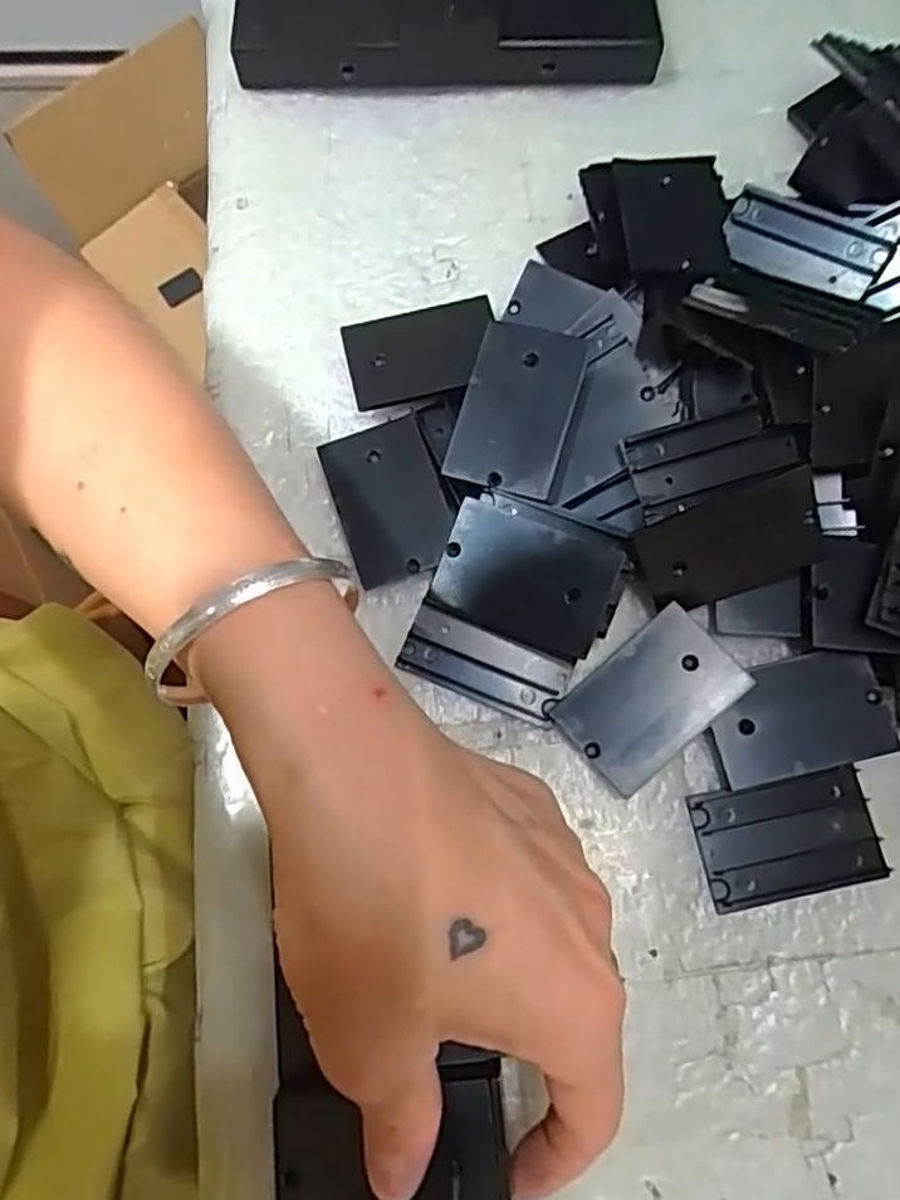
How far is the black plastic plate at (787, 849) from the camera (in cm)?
23.2
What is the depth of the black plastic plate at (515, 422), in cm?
24.6
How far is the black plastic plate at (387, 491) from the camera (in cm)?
25.4
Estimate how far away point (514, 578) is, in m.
0.24
